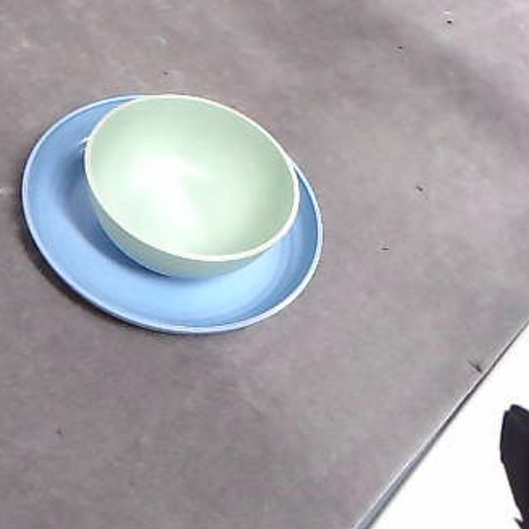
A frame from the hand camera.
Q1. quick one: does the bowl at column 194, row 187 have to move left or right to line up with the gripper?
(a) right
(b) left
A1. (a)

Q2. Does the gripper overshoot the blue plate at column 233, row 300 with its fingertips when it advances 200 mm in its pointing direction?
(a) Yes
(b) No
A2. (b)

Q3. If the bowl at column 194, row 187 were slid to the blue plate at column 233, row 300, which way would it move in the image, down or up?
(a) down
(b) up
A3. (a)

